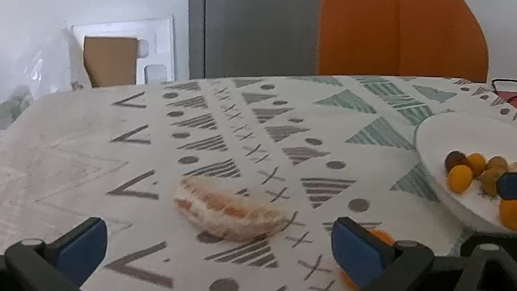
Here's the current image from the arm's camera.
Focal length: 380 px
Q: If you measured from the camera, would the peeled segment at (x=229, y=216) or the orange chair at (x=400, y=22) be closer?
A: Going with the peeled segment.
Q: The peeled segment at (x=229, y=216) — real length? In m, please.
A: Around 0.082m long.
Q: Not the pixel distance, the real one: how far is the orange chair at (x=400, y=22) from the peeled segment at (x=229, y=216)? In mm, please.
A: 716mm or so.
